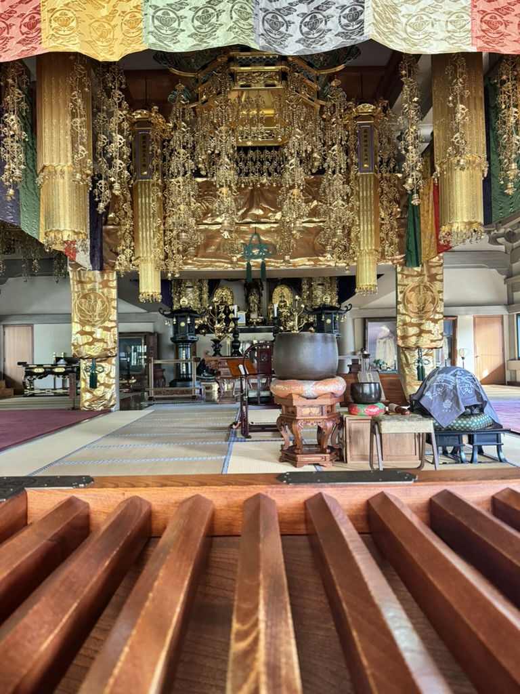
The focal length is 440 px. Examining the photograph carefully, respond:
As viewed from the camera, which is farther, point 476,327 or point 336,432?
point 476,327

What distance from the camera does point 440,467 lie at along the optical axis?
3.22m

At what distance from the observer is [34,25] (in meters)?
2.57

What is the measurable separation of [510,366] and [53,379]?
1327 cm

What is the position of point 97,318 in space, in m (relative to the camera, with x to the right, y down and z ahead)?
(-2.81, -0.50, 7.61)

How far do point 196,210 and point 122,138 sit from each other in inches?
122

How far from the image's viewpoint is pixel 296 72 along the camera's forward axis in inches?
185

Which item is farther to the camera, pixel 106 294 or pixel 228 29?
pixel 106 294

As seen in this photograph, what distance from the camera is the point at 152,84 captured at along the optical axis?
5.80 metres

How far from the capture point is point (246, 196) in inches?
299

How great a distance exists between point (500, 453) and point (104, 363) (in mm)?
6278

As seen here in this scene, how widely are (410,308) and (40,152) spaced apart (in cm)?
614

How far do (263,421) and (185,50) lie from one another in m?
4.15

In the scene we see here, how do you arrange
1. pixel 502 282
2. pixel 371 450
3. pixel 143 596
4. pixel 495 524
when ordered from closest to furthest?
pixel 143 596
pixel 495 524
pixel 371 450
pixel 502 282

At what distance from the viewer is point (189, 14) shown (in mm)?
2584

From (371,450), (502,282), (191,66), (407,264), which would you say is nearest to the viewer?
(371,450)

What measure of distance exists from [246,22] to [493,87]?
2.70 m

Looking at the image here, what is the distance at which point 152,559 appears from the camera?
900 mm

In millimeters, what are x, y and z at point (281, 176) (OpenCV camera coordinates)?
(320, -2555, 6617)

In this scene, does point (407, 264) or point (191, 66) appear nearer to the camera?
point (191, 66)

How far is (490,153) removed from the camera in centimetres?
431

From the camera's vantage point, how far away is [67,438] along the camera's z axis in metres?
4.81

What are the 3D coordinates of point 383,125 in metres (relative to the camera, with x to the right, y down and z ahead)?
(1.60, -2.87, 5.70)
